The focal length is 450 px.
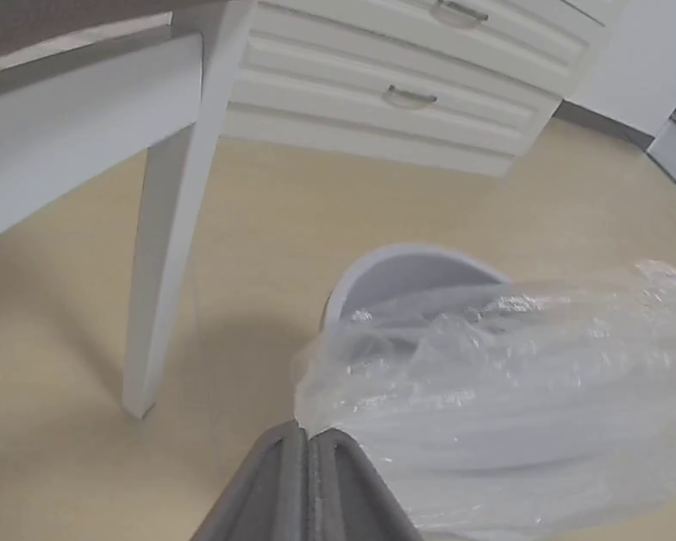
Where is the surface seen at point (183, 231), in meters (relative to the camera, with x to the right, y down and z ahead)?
(-0.086, -0.020, 0.238)

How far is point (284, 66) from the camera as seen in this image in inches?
26.46

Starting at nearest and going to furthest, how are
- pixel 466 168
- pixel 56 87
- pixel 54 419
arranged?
1. pixel 56 87
2. pixel 54 419
3. pixel 466 168

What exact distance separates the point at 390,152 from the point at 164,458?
28.32 inches

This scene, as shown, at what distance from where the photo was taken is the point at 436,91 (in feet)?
2.619

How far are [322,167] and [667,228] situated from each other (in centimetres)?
138.8

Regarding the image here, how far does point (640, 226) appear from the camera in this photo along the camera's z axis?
1319 millimetres

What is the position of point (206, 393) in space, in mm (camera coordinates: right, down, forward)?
(-136, 132, 458)

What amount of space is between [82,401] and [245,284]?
0.248 metres

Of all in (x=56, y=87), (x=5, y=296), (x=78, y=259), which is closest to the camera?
(x=56, y=87)

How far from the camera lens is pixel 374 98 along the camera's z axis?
0.779 meters

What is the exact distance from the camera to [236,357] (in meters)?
0.500

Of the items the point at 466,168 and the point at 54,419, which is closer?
the point at 54,419

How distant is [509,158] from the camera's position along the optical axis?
3.364 feet

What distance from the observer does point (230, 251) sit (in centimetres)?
59.9

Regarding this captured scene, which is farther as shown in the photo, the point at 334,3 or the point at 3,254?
the point at 334,3

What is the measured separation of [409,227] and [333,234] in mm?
165

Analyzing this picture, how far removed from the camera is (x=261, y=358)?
515 mm

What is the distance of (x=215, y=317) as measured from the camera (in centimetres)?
52.3

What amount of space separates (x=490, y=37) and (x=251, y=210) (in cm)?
52.9

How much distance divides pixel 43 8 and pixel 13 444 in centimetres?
42.6

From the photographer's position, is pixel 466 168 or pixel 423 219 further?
pixel 466 168

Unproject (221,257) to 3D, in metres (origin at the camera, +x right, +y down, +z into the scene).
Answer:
(-0.155, -0.015, 0.584)
